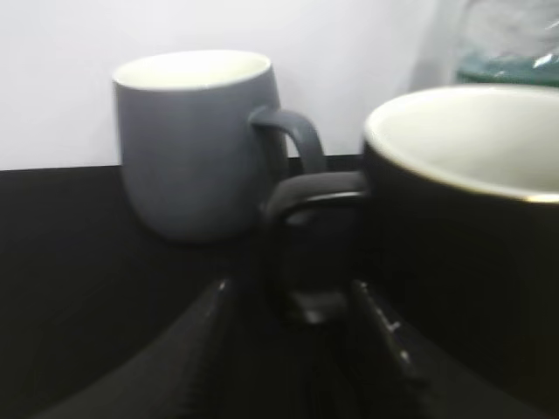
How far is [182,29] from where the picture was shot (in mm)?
268

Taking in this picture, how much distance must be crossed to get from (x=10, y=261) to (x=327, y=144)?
0.661 feet

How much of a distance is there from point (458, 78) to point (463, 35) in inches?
0.76

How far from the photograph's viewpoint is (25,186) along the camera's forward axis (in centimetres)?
29.0

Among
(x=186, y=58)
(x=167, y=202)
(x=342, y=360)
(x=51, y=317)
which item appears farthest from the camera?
(x=186, y=58)

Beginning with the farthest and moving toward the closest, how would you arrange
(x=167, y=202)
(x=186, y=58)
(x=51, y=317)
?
(x=186, y=58)
(x=167, y=202)
(x=51, y=317)

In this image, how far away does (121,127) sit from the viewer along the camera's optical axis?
0.213m

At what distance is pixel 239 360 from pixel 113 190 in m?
0.164

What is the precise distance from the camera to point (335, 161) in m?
0.298

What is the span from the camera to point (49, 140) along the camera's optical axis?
1.003 ft

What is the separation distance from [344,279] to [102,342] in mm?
103

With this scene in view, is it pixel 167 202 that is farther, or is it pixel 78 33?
pixel 78 33

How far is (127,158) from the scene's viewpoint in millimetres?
219

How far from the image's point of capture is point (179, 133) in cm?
19.5

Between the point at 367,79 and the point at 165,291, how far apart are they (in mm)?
184

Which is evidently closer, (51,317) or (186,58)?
(51,317)

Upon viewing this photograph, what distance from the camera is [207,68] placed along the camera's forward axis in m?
0.249

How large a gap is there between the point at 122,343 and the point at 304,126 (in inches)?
4.51

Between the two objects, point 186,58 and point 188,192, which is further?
point 186,58

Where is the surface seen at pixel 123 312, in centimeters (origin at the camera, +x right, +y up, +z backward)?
(-6.6, -5.0, -18.3)

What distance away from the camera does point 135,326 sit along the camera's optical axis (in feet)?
0.576

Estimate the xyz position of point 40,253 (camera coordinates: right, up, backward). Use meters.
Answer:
(-0.123, -0.030, -0.223)

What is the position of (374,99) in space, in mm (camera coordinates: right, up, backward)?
(64, 64, -289)
